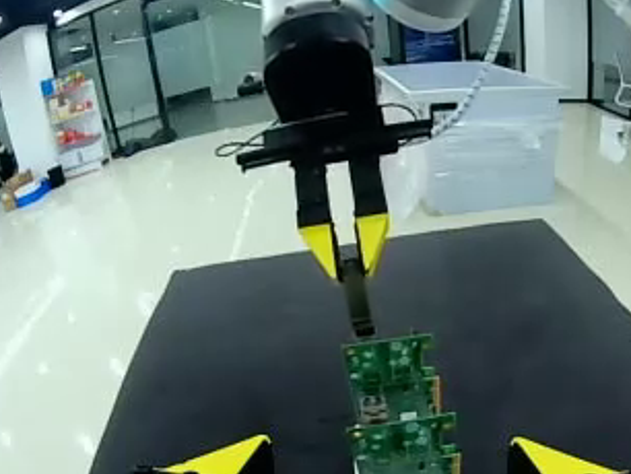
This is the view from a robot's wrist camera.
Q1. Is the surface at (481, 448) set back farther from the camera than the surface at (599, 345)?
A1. no

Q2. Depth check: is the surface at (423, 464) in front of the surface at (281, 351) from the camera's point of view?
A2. yes

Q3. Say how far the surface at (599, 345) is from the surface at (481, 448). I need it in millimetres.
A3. 214 mm

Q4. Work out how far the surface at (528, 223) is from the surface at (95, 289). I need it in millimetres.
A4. 2634 mm

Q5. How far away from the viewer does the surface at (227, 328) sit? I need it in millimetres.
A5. 598 mm

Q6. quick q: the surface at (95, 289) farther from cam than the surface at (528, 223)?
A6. yes

